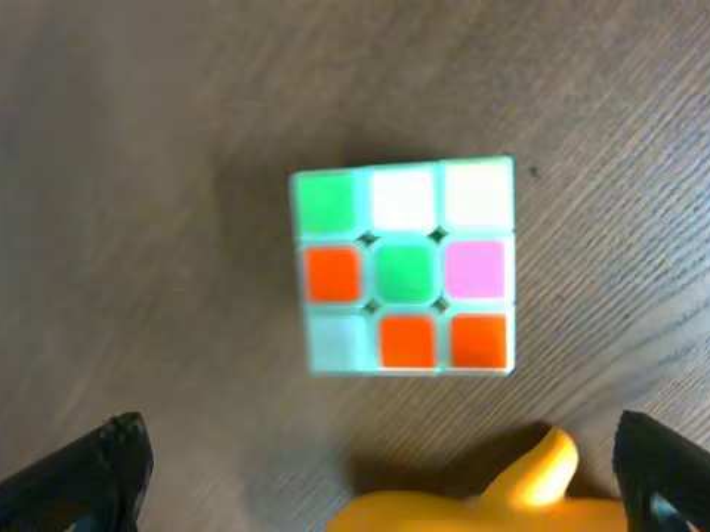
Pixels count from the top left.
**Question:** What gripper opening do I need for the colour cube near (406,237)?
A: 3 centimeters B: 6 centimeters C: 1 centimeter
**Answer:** B: 6 centimeters

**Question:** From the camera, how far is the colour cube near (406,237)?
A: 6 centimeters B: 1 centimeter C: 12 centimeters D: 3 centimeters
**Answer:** C: 12 centimeters

